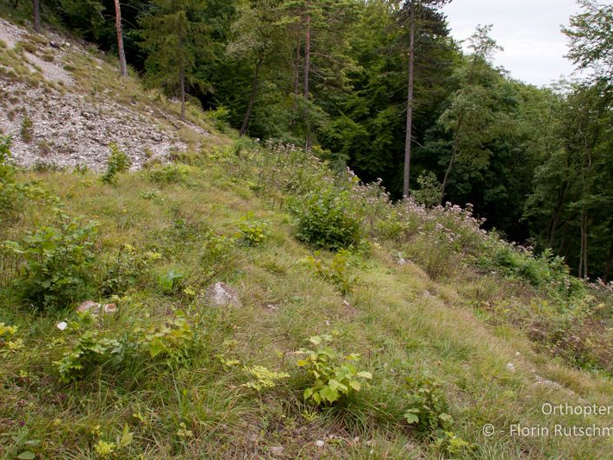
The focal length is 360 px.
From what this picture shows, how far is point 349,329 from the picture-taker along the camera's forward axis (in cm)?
356

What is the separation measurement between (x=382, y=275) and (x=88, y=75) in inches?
659

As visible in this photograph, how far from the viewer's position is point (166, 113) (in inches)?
646

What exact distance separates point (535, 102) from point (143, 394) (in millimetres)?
34644

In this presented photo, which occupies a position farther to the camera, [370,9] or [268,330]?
[370,9]

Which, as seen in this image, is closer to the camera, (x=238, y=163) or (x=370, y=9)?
(x=238, y=163)

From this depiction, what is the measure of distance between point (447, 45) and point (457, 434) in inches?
1037

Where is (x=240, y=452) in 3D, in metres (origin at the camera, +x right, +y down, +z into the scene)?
(-0.39, 1.31, 2.10)

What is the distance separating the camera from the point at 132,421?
82.8 inches

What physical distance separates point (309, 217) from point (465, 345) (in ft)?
10.7

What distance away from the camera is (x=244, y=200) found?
7693mm

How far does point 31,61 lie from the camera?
1424 cm

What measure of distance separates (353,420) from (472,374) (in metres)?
1.50

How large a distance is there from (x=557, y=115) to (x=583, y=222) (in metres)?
6.27

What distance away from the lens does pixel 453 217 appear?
933 cm

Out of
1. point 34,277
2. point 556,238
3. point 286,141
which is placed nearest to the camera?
point 34,277

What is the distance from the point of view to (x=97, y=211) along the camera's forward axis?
518 cm

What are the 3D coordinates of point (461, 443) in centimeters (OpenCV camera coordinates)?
(103, 141, 236)

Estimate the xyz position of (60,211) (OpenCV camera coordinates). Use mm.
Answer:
(-2354, -182, 3401)

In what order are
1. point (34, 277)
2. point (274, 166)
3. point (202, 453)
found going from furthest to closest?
point (274, 166) → point (34, 277) → point (202, 453)

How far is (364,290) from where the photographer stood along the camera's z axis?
4.68m

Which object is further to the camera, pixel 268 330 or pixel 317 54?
pixel 317 54

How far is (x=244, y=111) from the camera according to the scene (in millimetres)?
20478
